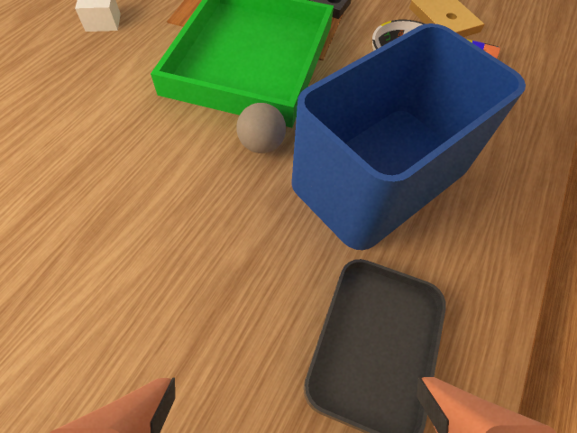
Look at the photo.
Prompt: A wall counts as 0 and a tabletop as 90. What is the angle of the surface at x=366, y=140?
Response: about 90°

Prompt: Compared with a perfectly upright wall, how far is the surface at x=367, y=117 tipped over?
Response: about 0°

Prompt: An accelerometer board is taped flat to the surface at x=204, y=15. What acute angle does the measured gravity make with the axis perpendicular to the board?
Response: about 89°

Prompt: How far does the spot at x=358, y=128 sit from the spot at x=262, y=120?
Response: about 0.107 m

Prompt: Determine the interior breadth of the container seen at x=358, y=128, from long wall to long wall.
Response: about 0.100 m

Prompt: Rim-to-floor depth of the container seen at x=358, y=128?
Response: about 0.104 m

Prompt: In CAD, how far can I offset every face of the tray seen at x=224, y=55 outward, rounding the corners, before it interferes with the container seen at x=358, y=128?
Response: about 0.048 m

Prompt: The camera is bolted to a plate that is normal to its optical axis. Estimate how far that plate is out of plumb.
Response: about 60°

